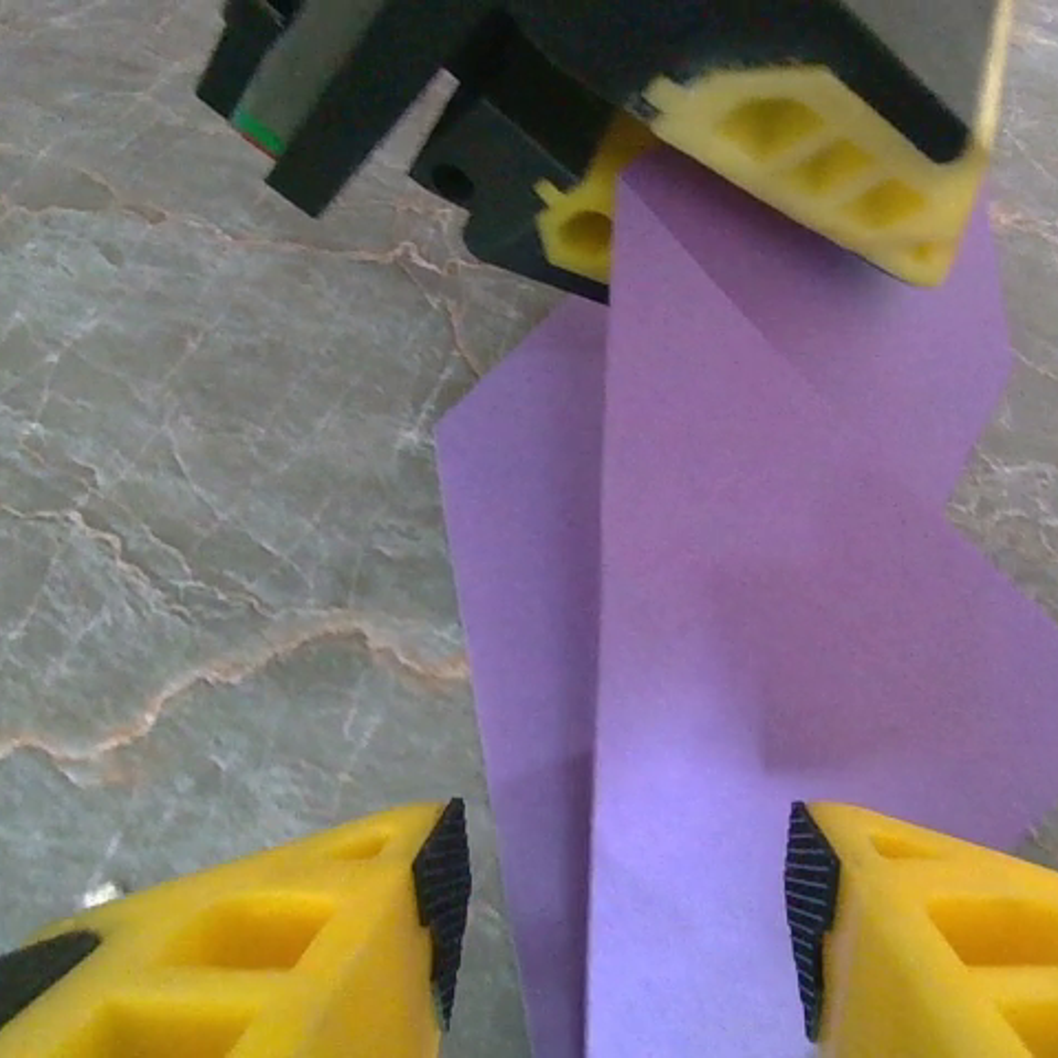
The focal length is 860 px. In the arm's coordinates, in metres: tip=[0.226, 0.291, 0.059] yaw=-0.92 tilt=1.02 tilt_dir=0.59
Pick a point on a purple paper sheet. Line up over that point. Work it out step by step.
Purple paper sheet: at (519, 446)
Spot straight below the gripper: (606, 899)
Error right in the image ≈ -0.018 m
Error up in the image ≈ 0.084 m
Image right, in the arm's axes = (cos(yaw), sin(yaw)) = (cos(-0.92), sin(-0.92)) = (0.606, -0.796)
Image up, in the arm's axes = (-sin(yaw), cos(yaw)) = (0.796, 0.606)
Move = error right * image right + error up * image up = -0.018 * (0.606, -0.796) + 0.084 * (0.796, 0.606) = (0.056, 0.065) m
New position = tip + move = (0.226, 0.291) + (0.056, 0.065) = (0.282, 0.356) m
Distance to move = sqrt(0.056^2 + 0.065^2) = 0.086 m
Lined up already (within 0.02 m)? 0.086 >= 0.02, so no
